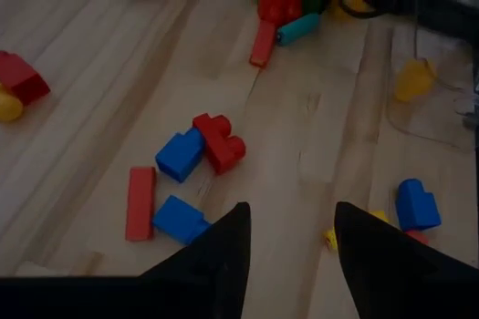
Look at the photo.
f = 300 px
Q: Which of the gripper's sides, left or right, faces away from the red bar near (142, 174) from the wrist camera's view?
A: right
Q: Where should a text box go to avoid covering the red bar, right or left?
A: right
